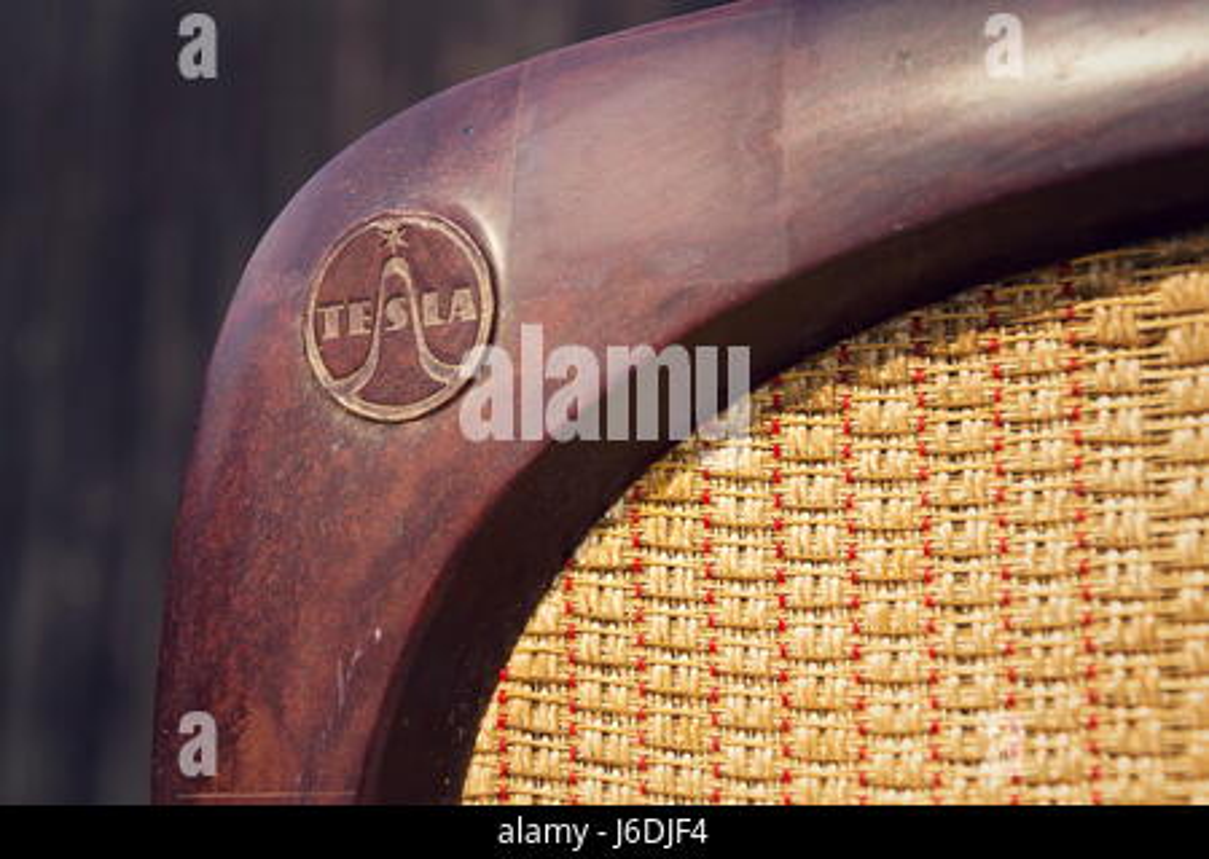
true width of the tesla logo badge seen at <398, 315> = 2 cm
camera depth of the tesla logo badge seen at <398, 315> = 21 cm
